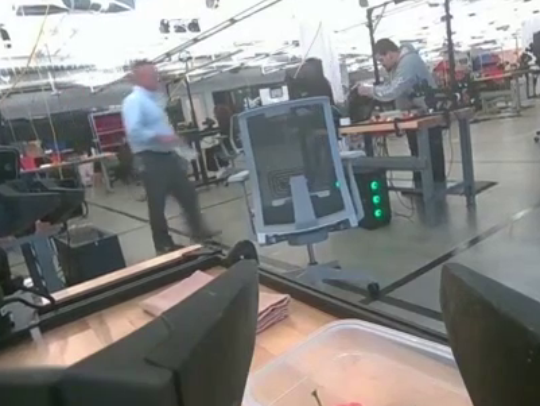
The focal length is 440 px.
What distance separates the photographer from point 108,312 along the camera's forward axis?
695mm

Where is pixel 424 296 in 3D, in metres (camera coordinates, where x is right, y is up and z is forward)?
(0.820, -0.491, 2.236)

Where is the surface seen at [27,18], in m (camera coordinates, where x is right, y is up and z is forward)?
(-2.369, 1.812, 4.548)

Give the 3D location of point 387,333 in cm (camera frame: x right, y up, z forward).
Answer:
(9.3, -10.4, 33.8)

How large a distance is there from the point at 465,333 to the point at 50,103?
17.221 ft

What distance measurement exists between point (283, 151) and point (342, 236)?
55.18 inches

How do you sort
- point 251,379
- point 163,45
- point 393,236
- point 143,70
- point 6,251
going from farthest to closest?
1. point 163,45
2. point 143,70
3. point 393,236
4. point 6,251
5. point 251,379

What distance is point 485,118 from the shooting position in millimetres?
4510

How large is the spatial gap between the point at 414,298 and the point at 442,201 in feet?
5.985

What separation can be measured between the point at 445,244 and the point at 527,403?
10.086ft

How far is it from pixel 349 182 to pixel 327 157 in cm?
21.2

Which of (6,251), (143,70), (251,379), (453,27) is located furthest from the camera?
(453,27)

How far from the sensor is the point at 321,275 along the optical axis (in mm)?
2620

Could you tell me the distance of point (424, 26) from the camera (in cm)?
453.3

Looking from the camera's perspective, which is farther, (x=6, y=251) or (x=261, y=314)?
(x=6, y=251)

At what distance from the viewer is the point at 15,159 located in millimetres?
586

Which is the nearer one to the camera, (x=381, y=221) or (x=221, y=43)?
(x=381, y=221)

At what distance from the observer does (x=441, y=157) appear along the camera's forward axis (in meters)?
3.613

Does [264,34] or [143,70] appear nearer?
[143,70]

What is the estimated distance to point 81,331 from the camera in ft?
2.113

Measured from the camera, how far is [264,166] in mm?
2264

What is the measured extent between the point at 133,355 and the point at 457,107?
3865 mm

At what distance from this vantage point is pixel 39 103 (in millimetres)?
4678
